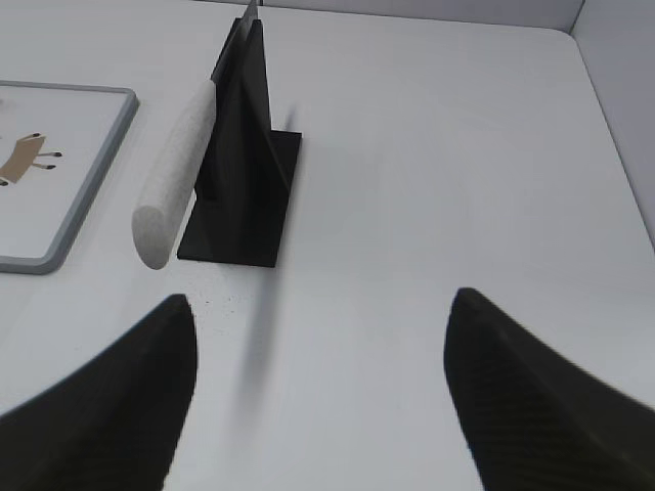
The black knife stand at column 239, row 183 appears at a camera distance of 37 cm.
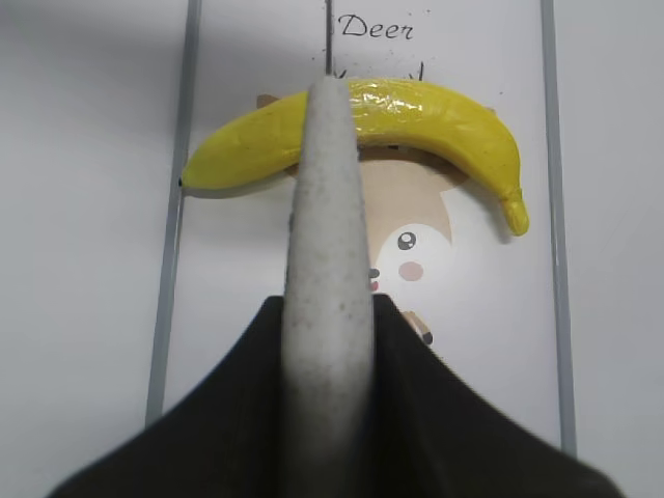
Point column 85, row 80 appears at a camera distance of 30 cm.
